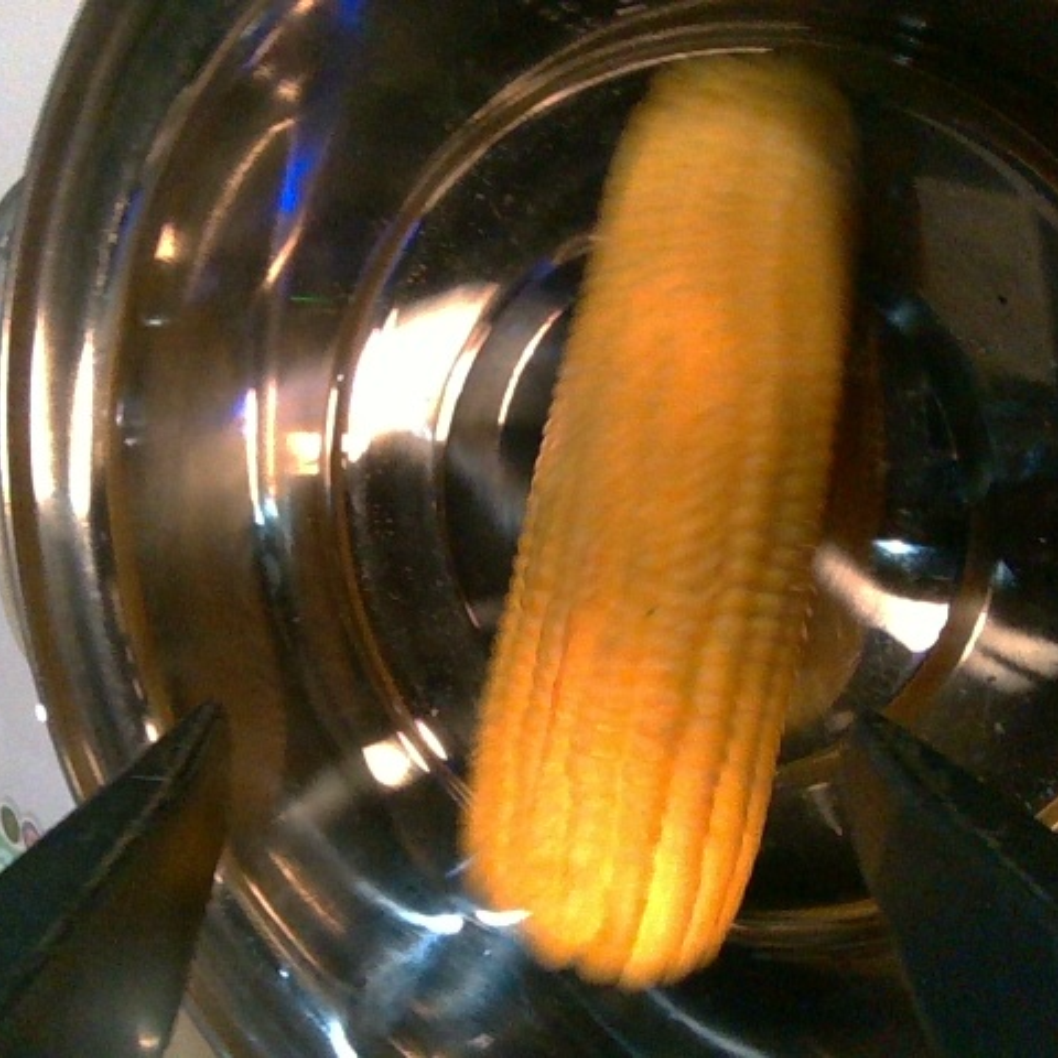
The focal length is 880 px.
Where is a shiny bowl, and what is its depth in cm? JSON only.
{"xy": [201, 441], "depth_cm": 21.9}
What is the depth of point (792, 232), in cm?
13.9
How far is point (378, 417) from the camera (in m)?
0.23
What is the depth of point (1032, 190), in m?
0.14
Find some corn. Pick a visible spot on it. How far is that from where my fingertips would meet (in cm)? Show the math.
Where the fingertips would meet: at (532, 736), depth ≈ 10.0 cm
Corn: at (684, 532), depth ≈ 13.7 cm
Ahead = object depth - fingertip depth = 13.7 - 10.0 = 3.7 cm
Right of the fingertips ≈ 2.7 cm
Down from the fingertips ≈ -2.4 cm
Total distance = √(ahead² + right² + down²) = √(3.7² + 2.7² + (-2.4)²) = 5.2 cm
